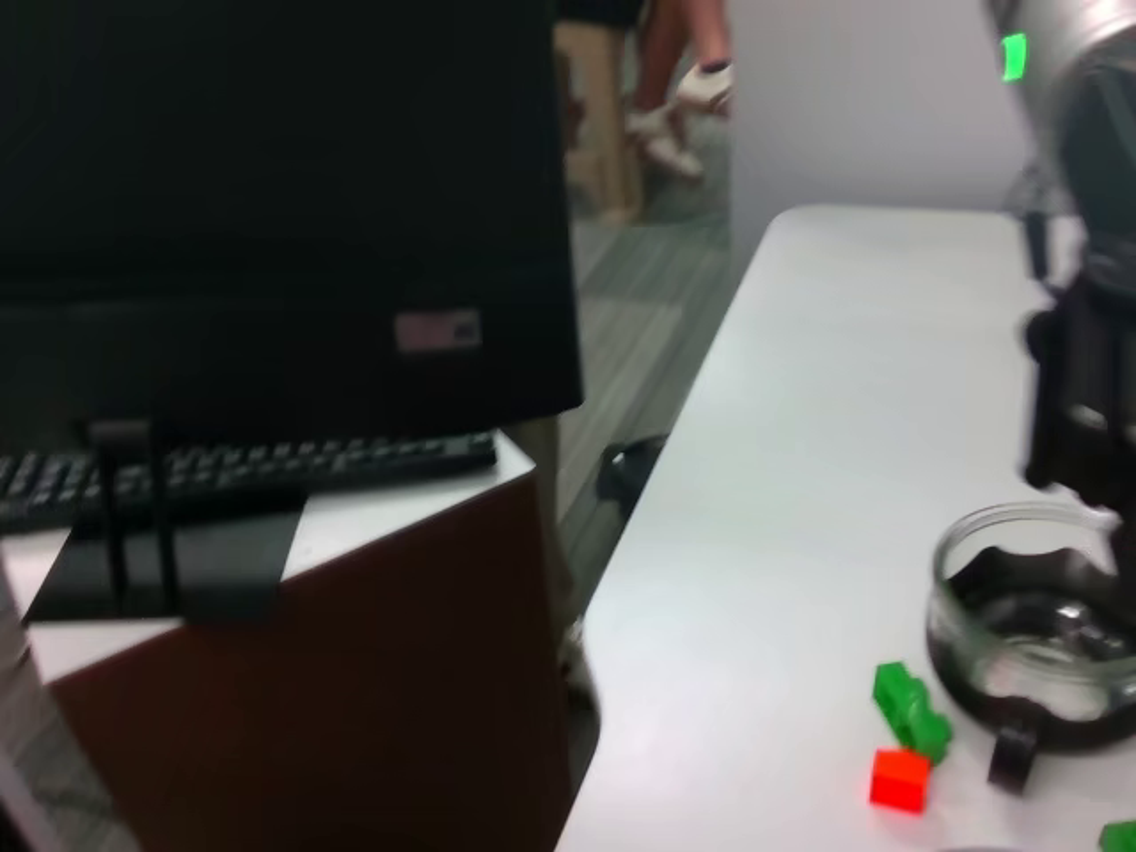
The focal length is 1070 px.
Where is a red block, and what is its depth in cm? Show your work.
Pixel: (900, 778)
Edge pixels: (895, 809), (905, 750)
Size in pixels = √((905 - 895)² + (809 - 750)²) = 60 px
Real size ≈ 1.8 cm
Depth = focal length · real size / size in pixels = 1070 · 1.8 / 60 = 32.1 cm
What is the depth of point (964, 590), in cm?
36.2
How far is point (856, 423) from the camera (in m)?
0.490
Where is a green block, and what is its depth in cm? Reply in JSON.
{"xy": [909, 709], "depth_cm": 34.4}
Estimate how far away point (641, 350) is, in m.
1.867
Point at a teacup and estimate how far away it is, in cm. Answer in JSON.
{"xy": [1046, 622], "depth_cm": 36.7}
